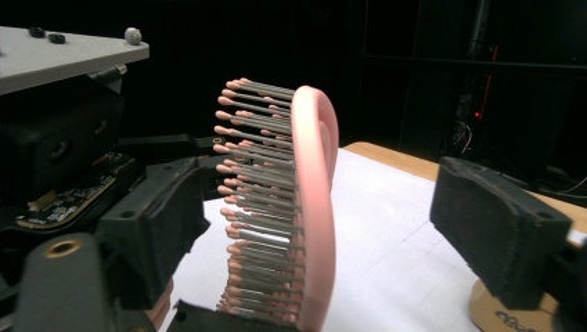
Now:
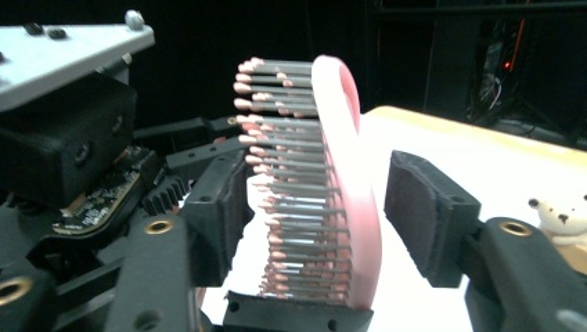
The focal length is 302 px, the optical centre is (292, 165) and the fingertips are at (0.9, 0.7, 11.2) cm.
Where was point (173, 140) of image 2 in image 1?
[157, 152]
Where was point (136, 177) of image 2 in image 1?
[111, 181]
